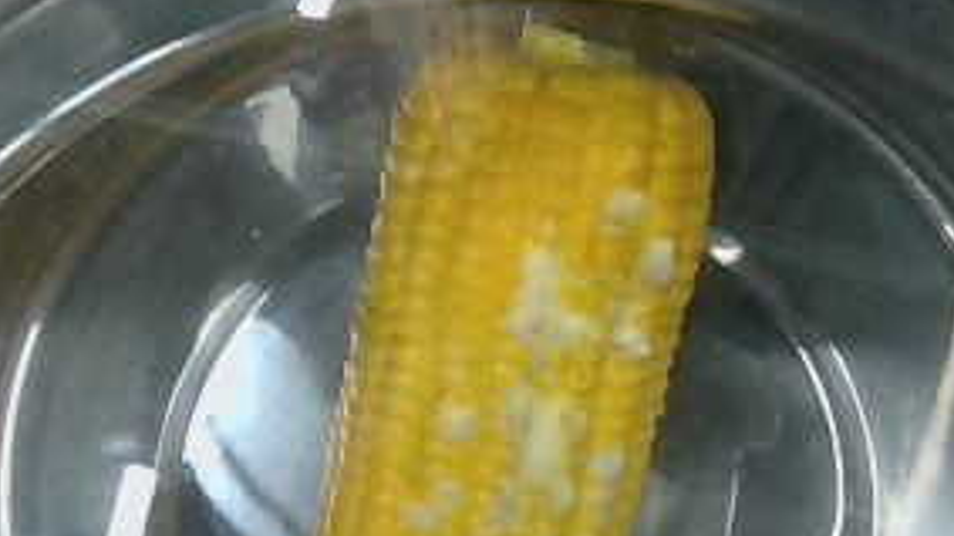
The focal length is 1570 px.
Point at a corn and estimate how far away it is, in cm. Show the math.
Pixel: (537, 230)
Edges: (352, 349), (660, 411)
Span in the image = √((660 − 352)² + (411 − 349)²) = 314 px
True span ≈ 4.8 cm
Depth = focal length × true span / span in the image = 1570 × 4.8 / 314 = 24.0 cm
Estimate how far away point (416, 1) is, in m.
0.20
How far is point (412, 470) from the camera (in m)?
0.24
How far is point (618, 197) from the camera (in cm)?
22.5
